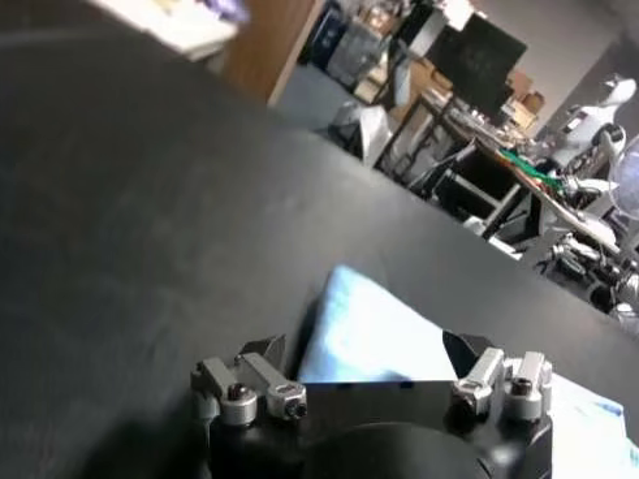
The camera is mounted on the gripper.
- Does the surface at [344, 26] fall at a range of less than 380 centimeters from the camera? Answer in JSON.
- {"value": false}
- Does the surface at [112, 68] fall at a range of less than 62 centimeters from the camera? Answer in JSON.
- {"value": true}
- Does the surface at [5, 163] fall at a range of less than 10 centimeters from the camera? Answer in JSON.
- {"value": false}
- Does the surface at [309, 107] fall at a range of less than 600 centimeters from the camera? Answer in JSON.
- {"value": true}
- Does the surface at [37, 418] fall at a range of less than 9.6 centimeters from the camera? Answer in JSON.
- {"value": false}
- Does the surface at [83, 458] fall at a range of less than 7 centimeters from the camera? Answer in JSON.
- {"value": false}
